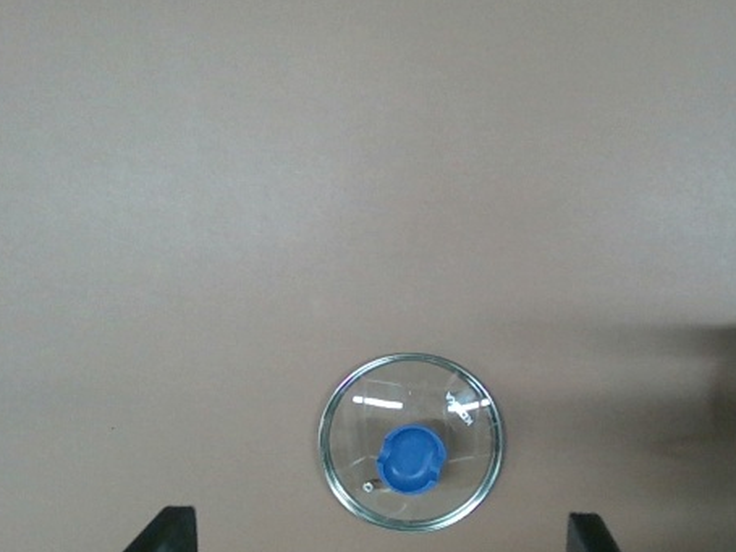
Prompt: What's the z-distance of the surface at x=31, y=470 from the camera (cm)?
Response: 60.7 cm.

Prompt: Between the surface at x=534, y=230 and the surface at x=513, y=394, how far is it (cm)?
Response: 15.3 cm.

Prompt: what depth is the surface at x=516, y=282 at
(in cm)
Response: 56.8 cm.

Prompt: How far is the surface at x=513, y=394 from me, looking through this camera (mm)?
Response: 572 mm.

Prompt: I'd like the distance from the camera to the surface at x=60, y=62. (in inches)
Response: 23.3 in.

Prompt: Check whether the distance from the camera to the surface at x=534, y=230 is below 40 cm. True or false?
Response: False.

